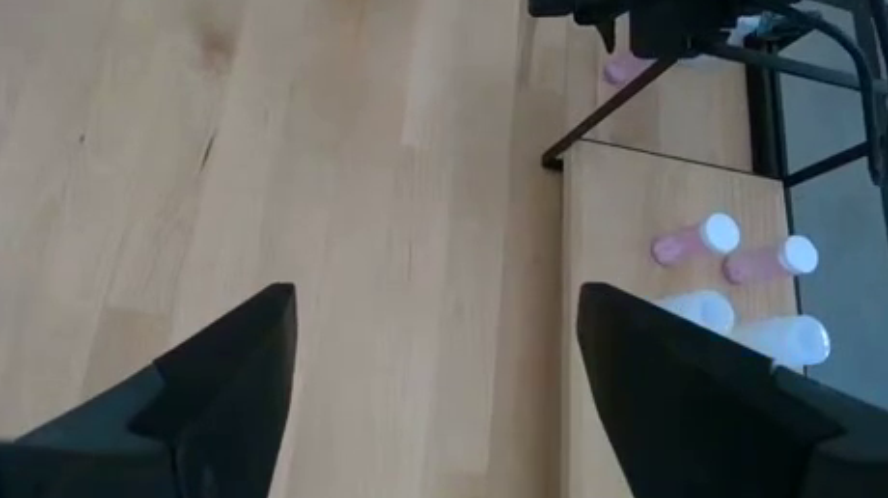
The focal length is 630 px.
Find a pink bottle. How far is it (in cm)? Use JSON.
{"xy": [707, 238], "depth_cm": 42.3}
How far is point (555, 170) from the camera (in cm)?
53.4
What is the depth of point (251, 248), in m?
0.457
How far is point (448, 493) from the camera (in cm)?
43.5
